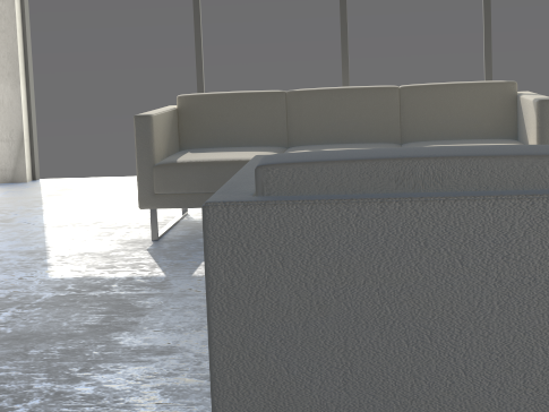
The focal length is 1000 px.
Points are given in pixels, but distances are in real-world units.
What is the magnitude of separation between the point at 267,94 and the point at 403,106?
683 mm

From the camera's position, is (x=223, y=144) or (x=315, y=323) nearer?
(x=315, y=323)

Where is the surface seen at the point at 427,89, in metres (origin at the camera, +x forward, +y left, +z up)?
(5.02, -0.76, 0.58)

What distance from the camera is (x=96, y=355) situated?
2900 mm

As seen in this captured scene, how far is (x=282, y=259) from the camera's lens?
5.72 feet

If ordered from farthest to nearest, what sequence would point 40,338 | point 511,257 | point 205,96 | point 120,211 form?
point 120,211, point 205,96, point 40,338, point 511,257

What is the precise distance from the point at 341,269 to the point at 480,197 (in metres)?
0.26

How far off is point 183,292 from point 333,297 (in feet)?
6.39

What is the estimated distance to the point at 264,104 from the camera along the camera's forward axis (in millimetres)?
5107

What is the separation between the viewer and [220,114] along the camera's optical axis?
5.14m

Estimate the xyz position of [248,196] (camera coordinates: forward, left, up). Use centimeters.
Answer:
(179, 5, 2)

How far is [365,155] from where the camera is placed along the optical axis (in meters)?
1.80

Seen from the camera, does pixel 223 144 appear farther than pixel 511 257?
Yes

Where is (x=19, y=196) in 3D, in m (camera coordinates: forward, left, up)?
(6.43, 1.65, 0.06)

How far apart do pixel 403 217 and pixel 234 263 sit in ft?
0.98

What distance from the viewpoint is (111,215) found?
5.48 meters

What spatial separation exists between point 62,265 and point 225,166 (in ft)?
2.87

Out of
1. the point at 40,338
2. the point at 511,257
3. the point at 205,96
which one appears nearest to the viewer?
the point at 511,257

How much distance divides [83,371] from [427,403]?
1.28m

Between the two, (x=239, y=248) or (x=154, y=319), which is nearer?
(x=239, y=248)

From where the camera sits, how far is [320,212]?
1724 mm

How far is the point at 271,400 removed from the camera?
70.2 inches

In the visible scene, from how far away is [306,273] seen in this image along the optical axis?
1.74 meters
